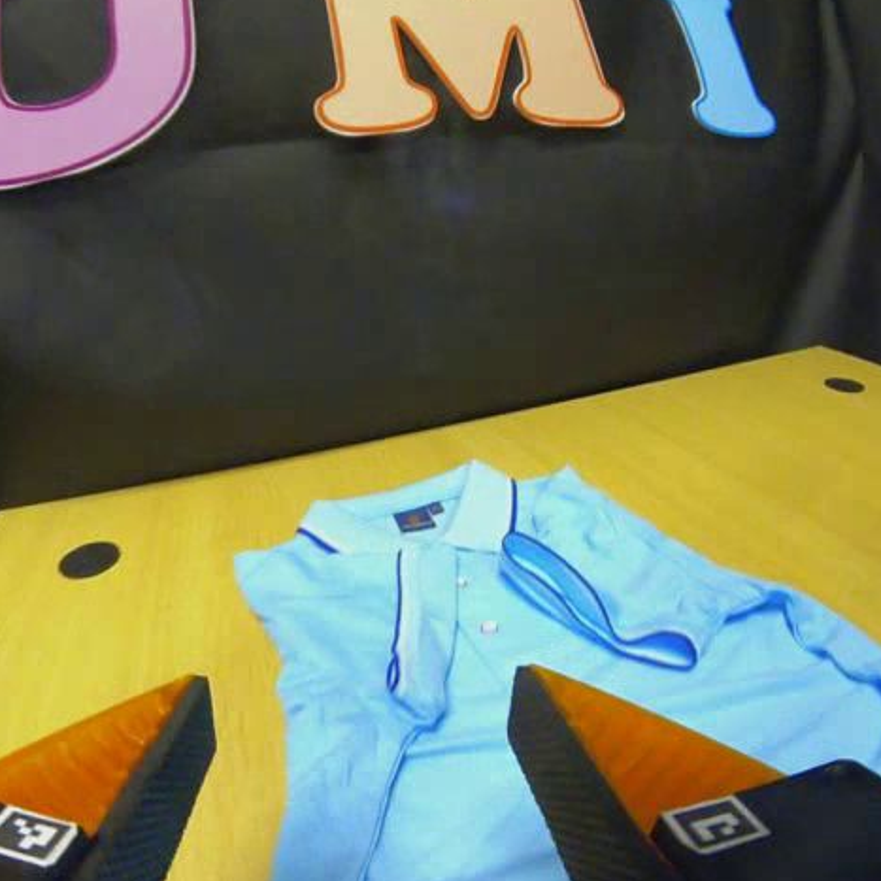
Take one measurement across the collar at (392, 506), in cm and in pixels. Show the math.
True span ~ 16.2 cm
Edges: (312, 506), (517, 506)
Span in the image = 517 - 312 = 205 px
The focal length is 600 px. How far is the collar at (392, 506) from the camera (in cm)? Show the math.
Distance = focal length * true span / span in the image = 600 * 16.2 / 205 = 47.4 cm
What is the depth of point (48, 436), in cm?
52.8
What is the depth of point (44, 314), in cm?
48.0
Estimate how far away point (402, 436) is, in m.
0.606
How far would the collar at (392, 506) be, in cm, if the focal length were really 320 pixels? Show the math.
Distance = focal length * true span / span in the image = 320 * 16.2 / 205 = 25.3 cm
